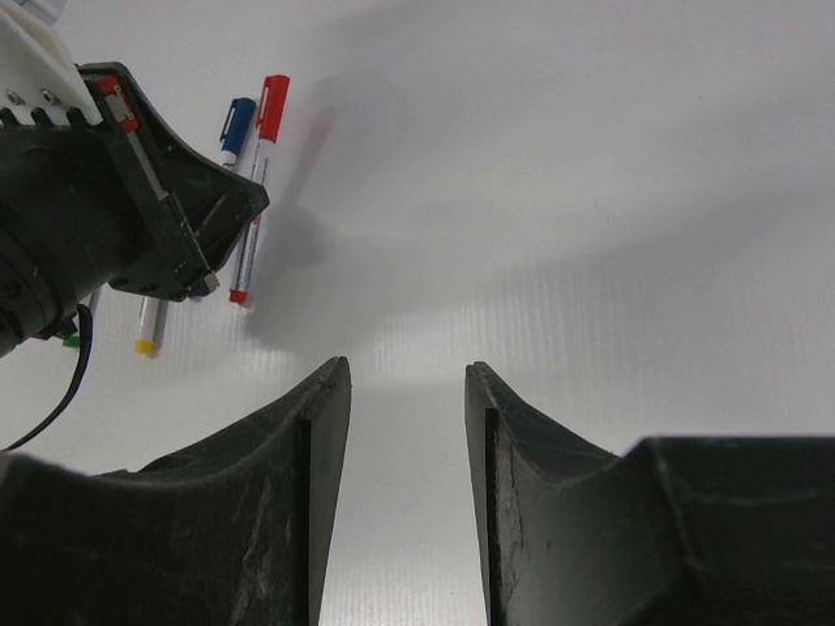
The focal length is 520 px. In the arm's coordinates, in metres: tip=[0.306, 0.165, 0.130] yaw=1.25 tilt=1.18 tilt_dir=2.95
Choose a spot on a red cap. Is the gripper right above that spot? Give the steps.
Red cap: pixel (277, 85)
Where the gripper would land: (490, 404)
Error right in the picture ~ -0.122 m
Error up in the picture ~ 0.196 m
Picture right, in the arm's axes = (cos(yaw), sin(yaw)) = (cos(1.25), sin(1.25)) = (0.315, 0.949)
Picture up, in the arm's axes = (-sin(yaw), cos(yaw)) = (-0.949, 0.315)
Move = error right * picture right + error up * picture up = -0.122 * (0.315, 0.949) + 0.196 * (-0.949, 0.315) = (-0.224, -0.054) m
Target = tip + move = (0.306, 0.165) + (-0.224, -0.054) = (0.082, 0.111) m
Distance to move = sqrt((-0.224)**2 + (-0.054)**2) = 0.230 m
Lined up (within 0.02 m)? 0.230 >= 0.02, so no
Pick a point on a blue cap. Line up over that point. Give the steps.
Blue cap: pixel (242, 110)
Where the gripper would land: (490, 404)
Error right in the picture ~ -0.158 m
Error up in the picture ~ 0.197 m
Picture right, in the arm's axes = (cos(yaw), sin(yaw)) = (cos(1.25), sin(1.25)) = (0.315, 0.949)
Picture up, in the arm's axes = (-sin(yaw), cos(yaw)) = (-0.949, 0.315)
Move = error right * picture right + error up * picture up = -0.158 * (0.315, 0.949) + 0.197 * (-0.949, 0.315) = (-0.237, -0.088) m
Target = tip + move = (0.306, 0.165) + (-0.237, -0.088) = (0.069, 0.077) m
Distance to move = sqrt((-0.237)**2 + (-0.088)**2) = 0.253 m
Lined up already (within 0.02 m)? 0.253 >= 0.02, so no
